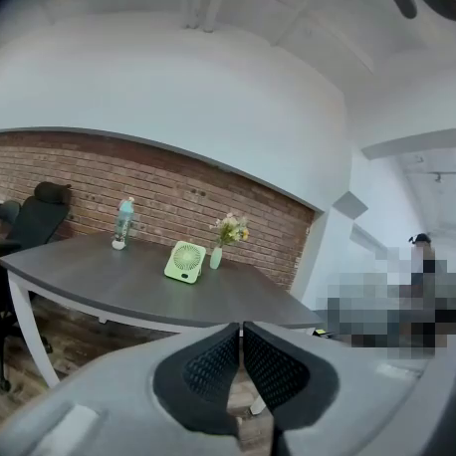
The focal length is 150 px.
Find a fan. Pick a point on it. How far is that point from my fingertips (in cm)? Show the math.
Where the fingertips would meet: at (254, 317), depth ≈ 11.0 cm
Fan: at (184, 264), depth ≈ 58.7 cm
Forward = object depth - fingertip depth = 58.7 - 11.0 = 47.7 cm
Right of the fingertips ≈ -24.9 cm
Down from the fingertips ≈ 1.0 cm
Total distance = √(forward² + right² + down²) = √(47.7² + (-24.9)² + 1.0²) = 53.8 cm
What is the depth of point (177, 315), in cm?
35.8
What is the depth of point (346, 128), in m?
1.252
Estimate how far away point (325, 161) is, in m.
1.214
